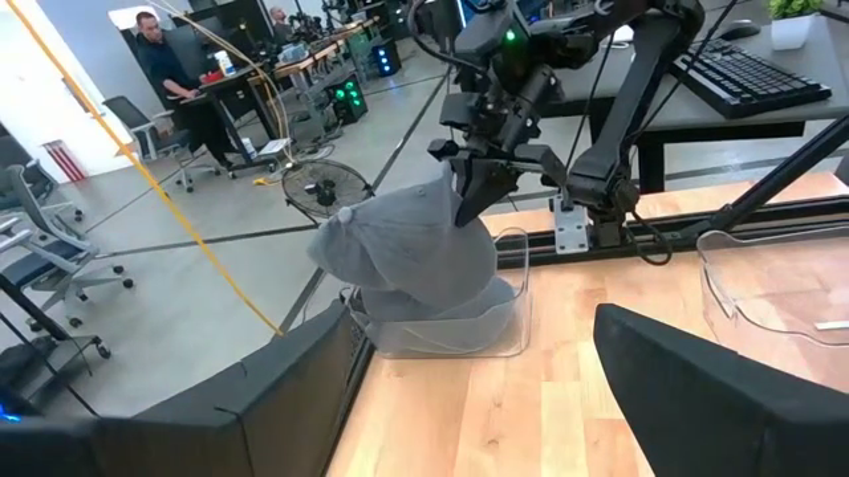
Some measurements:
5 inches wide hole, the grey hat at x=390, y=245 pass or not

no

